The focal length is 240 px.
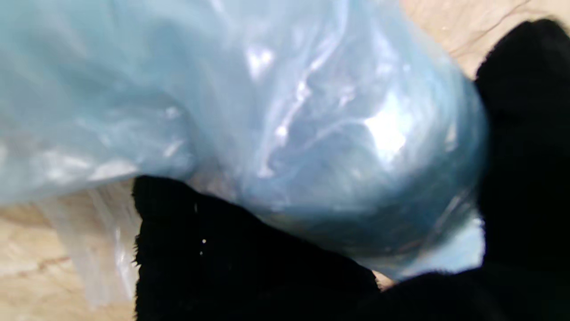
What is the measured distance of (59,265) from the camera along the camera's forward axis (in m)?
0.151

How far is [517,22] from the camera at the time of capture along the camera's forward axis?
12.0 cm

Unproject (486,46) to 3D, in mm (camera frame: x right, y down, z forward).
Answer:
(105, -59, 125)

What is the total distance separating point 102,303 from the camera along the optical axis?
0.622ft

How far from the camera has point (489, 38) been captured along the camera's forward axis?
12.2cm

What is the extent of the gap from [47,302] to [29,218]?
95 millimetres

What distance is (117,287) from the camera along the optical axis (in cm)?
18.1

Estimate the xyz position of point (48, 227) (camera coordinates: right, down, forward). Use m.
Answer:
(-0.129, 0.037, 0.131)

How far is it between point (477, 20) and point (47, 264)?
0.276 metres

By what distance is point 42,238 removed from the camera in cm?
13.5

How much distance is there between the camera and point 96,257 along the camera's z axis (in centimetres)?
15.5

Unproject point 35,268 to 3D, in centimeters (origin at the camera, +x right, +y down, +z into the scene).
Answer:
(-15.5, 6.7, 14.8)

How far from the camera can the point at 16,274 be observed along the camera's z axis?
5.83 inches

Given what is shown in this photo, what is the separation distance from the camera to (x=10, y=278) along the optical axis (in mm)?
149
